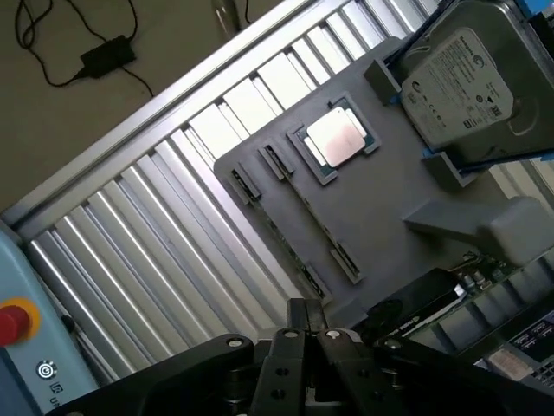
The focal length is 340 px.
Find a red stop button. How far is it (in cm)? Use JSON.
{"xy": [14, 316], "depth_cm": 26.7}
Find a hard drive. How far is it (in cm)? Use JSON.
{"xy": [476, 73], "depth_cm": 20.2}
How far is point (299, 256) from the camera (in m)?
0.31
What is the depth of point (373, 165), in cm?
31.0
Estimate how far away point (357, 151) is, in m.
0.30
